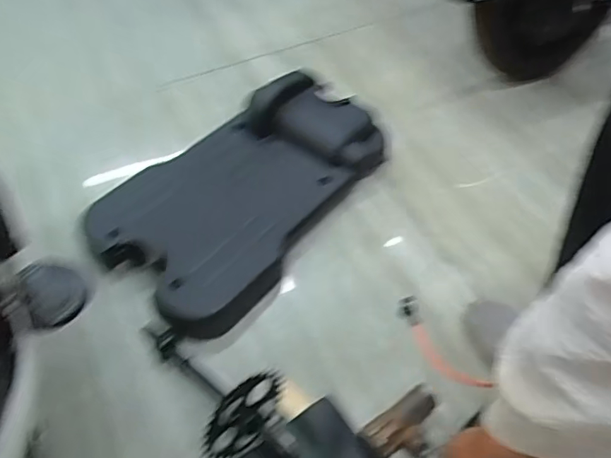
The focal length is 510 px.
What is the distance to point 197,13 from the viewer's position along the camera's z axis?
119.4cm

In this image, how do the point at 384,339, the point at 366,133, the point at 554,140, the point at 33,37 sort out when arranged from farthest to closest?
1. the point at 33,37
2. the point at 554,140
3. the point at 366,133
4. the point at 384,339

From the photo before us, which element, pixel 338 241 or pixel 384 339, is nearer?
pixel 384 339

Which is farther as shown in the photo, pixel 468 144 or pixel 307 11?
pixel 307 11

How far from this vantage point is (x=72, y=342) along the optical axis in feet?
2.101

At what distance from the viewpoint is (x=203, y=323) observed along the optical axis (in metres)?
0.649

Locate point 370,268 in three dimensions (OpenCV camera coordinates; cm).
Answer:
(9.7, 5.8, 74.7)

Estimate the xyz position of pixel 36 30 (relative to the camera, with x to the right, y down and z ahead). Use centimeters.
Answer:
(-66.5, -49.2, 125.2)

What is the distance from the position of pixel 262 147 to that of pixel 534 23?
21.58 inches

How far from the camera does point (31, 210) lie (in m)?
0.832

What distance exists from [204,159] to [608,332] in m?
0.660

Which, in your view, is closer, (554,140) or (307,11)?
(554,140)

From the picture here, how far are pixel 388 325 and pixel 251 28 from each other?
30.92 inches

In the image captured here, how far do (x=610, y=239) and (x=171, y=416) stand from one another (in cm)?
52.3

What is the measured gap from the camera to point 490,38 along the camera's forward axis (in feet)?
3.025

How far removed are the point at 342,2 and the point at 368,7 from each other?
63mm

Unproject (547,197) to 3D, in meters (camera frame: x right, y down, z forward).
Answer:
(0.393, -0.052, 0.822)

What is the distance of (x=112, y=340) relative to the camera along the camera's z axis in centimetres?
65.0

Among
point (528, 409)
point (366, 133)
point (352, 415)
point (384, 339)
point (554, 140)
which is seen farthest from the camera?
point (554, 140)

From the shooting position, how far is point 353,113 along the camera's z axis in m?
0.847

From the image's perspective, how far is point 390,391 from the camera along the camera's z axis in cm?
62.2

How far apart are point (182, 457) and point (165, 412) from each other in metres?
0.058

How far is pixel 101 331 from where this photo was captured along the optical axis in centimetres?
65.2
